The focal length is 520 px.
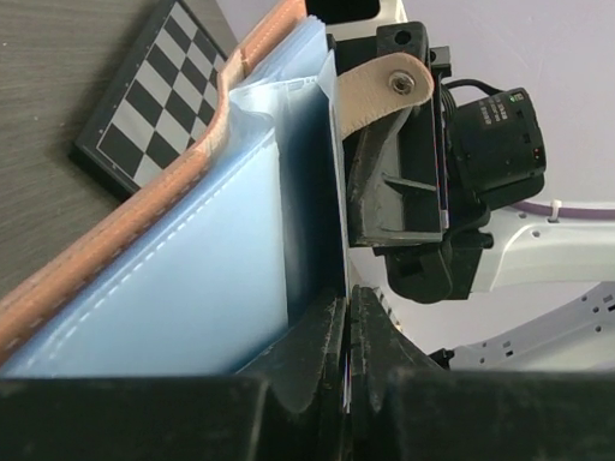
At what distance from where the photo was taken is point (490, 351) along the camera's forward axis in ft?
1.71

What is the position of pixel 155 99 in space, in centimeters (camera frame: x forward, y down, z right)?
(48.6, -12.0, -13.7)

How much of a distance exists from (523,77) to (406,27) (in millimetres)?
546

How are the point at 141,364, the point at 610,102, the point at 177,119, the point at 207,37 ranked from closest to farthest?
the point at 141,364 < the point at 177,119 < the point at 207,37 < the point at 610,102

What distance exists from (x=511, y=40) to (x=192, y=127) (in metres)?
0.45

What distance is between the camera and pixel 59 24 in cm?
44.4

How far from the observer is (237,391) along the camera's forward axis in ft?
0.13

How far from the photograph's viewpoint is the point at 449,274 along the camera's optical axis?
353mm

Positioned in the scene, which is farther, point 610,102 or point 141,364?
point 610,102

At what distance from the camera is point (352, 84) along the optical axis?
183mm

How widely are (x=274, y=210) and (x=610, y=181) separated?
2.408 feet

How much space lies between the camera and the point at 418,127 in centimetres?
23.2

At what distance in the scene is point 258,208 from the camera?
0.397 feet

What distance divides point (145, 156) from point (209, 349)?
0.36m

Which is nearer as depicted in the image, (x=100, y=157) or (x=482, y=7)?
(x=100, y=157)

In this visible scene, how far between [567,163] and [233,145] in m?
0.72

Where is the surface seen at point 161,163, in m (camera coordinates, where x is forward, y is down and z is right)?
(0.454, -0.057, -0.123)

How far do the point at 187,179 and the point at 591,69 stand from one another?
28.63 inches

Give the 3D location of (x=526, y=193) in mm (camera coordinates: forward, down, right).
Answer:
(330, -24, 145)

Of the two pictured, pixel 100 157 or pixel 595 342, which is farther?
pixel 595 342

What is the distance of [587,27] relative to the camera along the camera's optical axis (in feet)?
2.15

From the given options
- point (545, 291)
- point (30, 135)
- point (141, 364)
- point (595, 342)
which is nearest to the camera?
point (141, 364)

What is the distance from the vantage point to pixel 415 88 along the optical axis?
183mm
